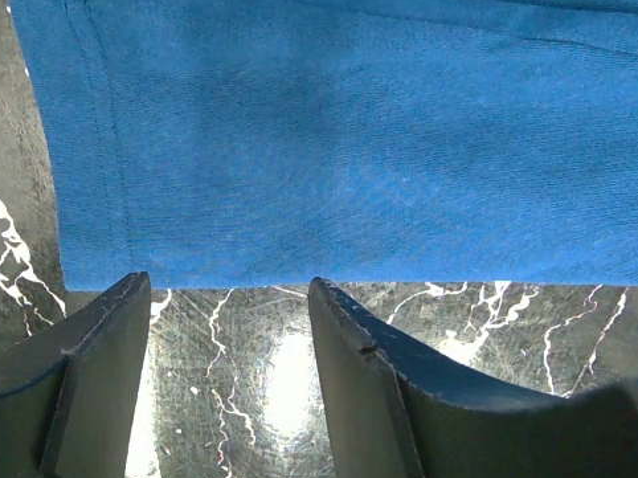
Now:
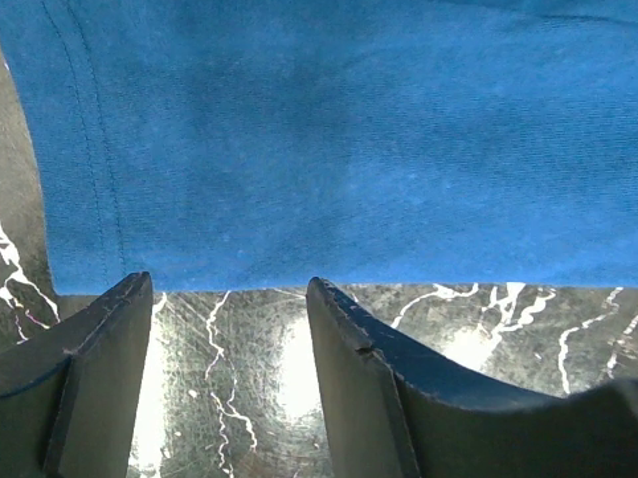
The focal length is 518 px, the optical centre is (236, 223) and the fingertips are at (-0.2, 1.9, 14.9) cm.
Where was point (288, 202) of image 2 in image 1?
[288, 203]
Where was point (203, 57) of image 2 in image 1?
[212, 67]
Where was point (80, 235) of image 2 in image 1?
[90, 233]
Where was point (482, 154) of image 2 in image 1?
[469, 159]
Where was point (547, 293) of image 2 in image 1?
[531, 291]
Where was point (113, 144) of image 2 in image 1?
[124, 147]
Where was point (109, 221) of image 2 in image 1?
[118, 220]
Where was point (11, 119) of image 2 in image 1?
[28, 123]
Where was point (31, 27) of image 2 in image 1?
[53, 35]
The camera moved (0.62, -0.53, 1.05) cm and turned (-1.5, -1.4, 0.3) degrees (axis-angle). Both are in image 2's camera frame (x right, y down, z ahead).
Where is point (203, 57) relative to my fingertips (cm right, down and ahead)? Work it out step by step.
In image 1: (212, 67)
Lens distortion: small
With the camera's turn undone = (212, 67) rotated by (1.5, 1.4, -0.3) degrees = (224, 52)
Parallax in x = 224 − 203 = 21 px
Pixels from centre = 224 − 236 = -12 px
Depth = (focal length × move right − pixels from centre × move ahead) / parallax = (518 × 0.62 − (-12) × 1.05) / 21 = (321.16 − (-12.6)) / 21 = 333.76 / 21 = 15.9 cm
Right of the camera = (x − centre x) × depth / focal length = (203 − 236) × 15.9 / 518 = -1.0 cm
Down from the camera = (y − centre y) × depth / focal length = (57 − 223) × 15.9 / 518 = -5.1 cm
Offset = (right, down, depth) − fingertips = (-1.0, -5.1, 15.9) − (-0.2, 1.9, 14.9) = (-0.8, -7.0, 1.0) cm
Between the fingers? no
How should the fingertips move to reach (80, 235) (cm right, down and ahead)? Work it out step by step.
In image 1: (90, 233)
Lens distortion: small
With the camera's turn undone = (90, 233) rotated by (1.5, 1.4, -0.3) degrees = (104, 220)
Parallax in x = 104 − 80 = 24 px
Pixels from centre = 104 − 236 = -132 px
Depth = (focal length × move right − pixels from centre × move ahead) / parallax = (518 × 0.62 − (-132) × 1.05) / 24 = (321.16 − (-138.6)) / 24 = 459.76 / 24 = 19.2 cm
Right of the camera = (x − centre x) × depth / focal length = (80 − 236) × 19.2 / 518 = -5.8 cm
Down from the camera = (y − centre y) × depth / focal length = (235 − 223) × 19.2 / 518 = 0.4 cm
Offset = (right, down, depth) − fingertips = (-5.8, 0.4, 19.2) − (-0.2, 1.9, 14.9) = (-5.6, -1.5, 4.3) cm
Between the fingers? no
